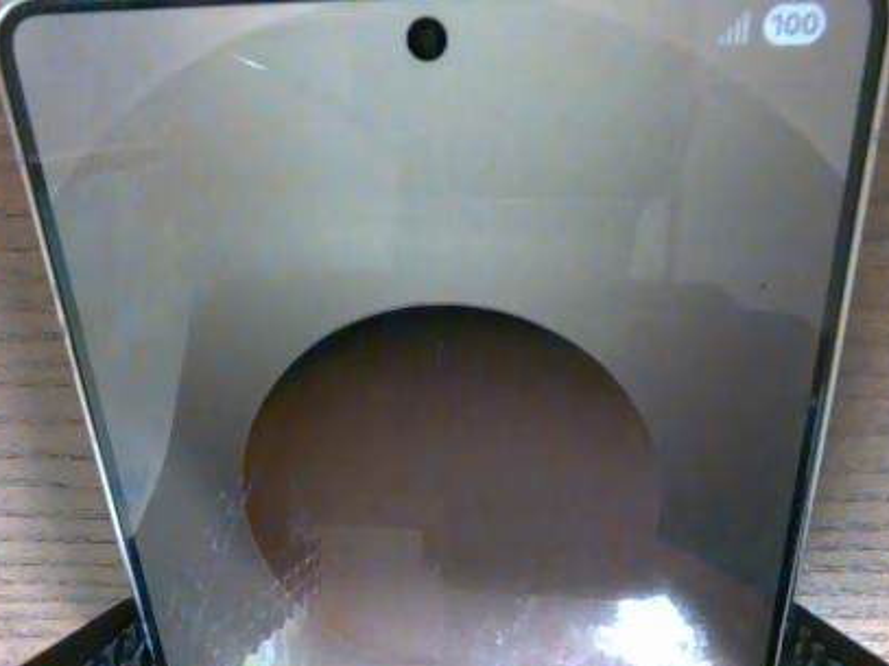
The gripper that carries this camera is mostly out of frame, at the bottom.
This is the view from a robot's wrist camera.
[request] How much do I need to move up or down, in my own frame, to center the gripper on the phone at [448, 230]? Report lengths in centimetres.
[reply] up by 5.5
